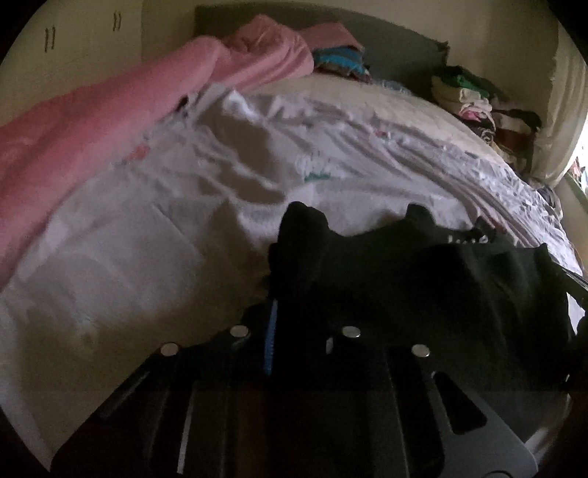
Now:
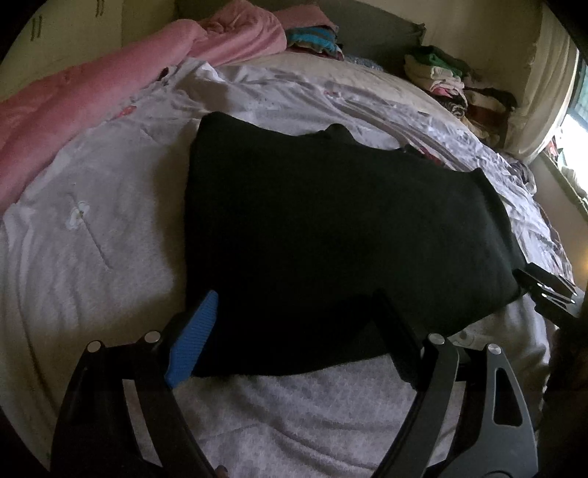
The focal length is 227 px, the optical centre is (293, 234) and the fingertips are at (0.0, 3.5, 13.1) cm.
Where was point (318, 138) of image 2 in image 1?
[411, 239]
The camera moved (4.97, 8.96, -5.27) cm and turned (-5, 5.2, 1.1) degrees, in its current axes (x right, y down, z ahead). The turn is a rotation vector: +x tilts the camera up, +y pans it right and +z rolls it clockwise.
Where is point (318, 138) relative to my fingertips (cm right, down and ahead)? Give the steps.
Match in image 1: (411, 239)
Lens distortion: too large to triangulate
Depth ≈ 23.2 cm
Right of the camera ≈ 2.7 cm
Down from the camera ≈ -10.5 cm
From the fingertips = (right, down, depth) − fingertips = (2.7, -10.5, 23.2) − (0.0, 3.5, 13.1) = (2.7, -14.0, 10.1) cm
Would closing now pinch that exact spot? no
